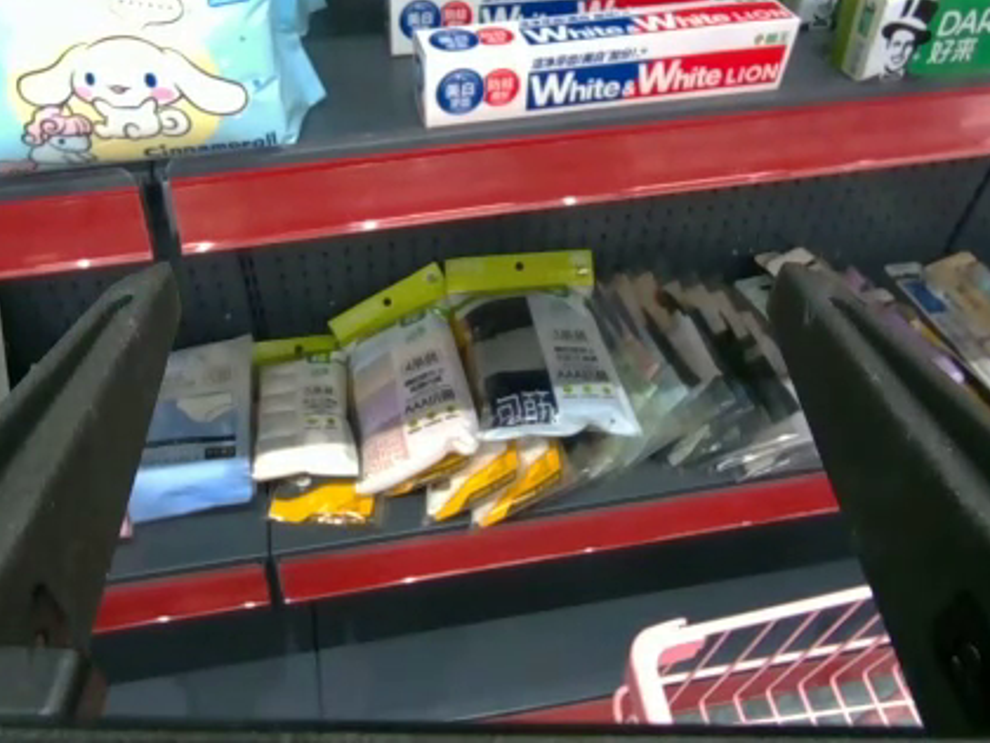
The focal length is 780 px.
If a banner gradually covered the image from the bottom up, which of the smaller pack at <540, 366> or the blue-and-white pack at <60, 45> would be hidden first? The smaller pack
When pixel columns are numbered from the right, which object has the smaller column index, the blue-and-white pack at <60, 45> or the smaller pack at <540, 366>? The smaller pack
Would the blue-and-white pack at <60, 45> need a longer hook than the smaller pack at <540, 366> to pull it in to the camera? No
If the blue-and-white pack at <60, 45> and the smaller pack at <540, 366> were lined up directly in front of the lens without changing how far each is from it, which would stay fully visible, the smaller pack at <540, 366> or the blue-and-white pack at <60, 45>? The blue-and-white pack
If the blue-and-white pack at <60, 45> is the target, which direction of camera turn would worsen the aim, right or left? Right
